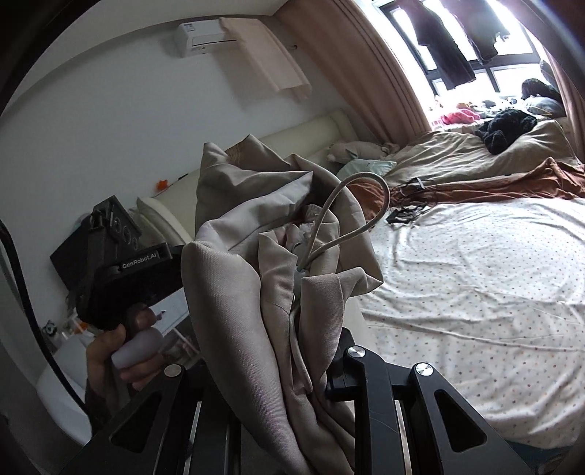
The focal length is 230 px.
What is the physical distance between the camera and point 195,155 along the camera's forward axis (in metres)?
1.146

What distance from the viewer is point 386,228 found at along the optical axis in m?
0.909

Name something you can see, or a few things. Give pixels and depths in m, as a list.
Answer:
- dotted sheet [475,277]: 0.442 m

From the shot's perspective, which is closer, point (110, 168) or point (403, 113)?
point (110, 168)

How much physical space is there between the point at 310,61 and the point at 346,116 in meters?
0.638

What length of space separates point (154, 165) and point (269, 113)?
36.89 inches

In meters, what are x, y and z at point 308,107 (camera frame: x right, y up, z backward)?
(0.111, 1.253, -1.664)

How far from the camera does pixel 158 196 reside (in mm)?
954

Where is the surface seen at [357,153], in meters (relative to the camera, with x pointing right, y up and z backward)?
(0.439, 0.697, -1.441)

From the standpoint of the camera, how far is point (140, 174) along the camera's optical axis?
945 mm

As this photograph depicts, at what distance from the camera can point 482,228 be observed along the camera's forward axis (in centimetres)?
56.7

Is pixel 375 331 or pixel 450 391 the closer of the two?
pixel 450 391

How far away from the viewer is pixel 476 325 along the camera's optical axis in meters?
0.340

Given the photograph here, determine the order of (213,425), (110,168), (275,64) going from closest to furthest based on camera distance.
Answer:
(213,425)
(110,168)
(275,64)

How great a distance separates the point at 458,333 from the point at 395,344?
0.146 metres

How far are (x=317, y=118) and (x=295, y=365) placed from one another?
197.8 centimetres

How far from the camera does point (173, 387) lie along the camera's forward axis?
58mm

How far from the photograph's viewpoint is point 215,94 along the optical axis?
1175 millimetres
